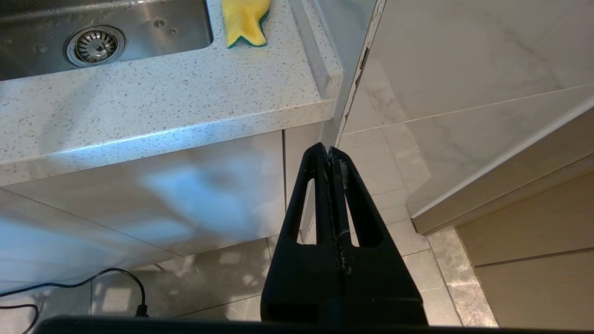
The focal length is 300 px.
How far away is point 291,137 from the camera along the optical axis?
37.2 cm

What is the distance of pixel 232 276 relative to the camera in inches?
37.74

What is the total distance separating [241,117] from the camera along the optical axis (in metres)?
0.290

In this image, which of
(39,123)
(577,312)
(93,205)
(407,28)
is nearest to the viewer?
(407,28)

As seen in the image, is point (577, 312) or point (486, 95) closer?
point (486, 95)

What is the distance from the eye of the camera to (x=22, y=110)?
0.287 metres

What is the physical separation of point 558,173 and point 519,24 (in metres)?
0.445

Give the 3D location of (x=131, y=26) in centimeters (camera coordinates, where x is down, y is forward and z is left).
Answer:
(-21.0, 44.3, 24.8)

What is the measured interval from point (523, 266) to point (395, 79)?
82.0 cm

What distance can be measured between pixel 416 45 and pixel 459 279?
3.153ft

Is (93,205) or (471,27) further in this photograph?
(93,205)

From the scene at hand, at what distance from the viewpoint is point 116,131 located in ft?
0.918

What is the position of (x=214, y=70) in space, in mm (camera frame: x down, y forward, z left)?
(-101, 311, 87)

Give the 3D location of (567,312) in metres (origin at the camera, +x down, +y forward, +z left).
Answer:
(0.355, 0.731, -0.656)

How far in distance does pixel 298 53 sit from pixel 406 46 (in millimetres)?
130

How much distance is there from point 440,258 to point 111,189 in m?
0.949

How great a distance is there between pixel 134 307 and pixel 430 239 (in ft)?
3.153

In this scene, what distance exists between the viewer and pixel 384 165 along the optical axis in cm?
47.1

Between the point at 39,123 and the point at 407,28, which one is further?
the point at 39,123

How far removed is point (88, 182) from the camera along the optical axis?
36.7cm

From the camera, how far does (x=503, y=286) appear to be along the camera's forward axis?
886 millimetres

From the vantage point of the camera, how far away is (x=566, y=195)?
620mm

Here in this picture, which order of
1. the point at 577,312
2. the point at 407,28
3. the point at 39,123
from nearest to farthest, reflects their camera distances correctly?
the point at 407,28 < the point at 39,123 < the point at 577,312
